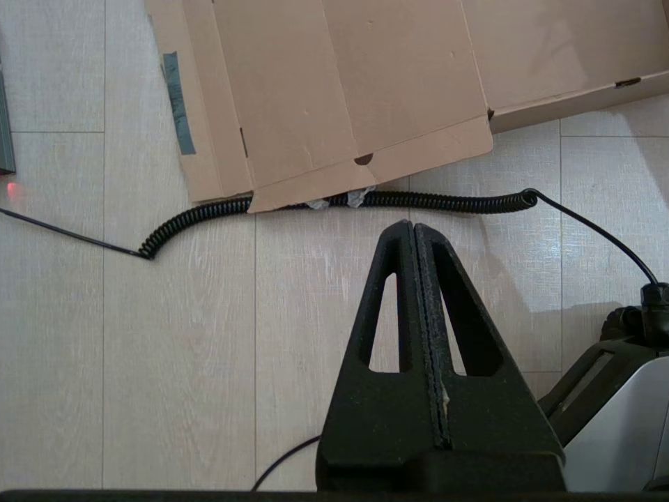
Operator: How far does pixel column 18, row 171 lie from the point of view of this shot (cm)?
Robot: 62.9 cm
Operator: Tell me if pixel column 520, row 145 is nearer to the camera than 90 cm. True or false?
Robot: True
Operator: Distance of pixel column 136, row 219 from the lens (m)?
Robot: 0.616 m
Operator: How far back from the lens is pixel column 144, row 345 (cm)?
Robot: 61.4 cm
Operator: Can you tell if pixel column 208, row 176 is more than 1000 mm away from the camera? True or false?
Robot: False
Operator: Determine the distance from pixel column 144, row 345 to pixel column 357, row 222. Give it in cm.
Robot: 32.5 cm
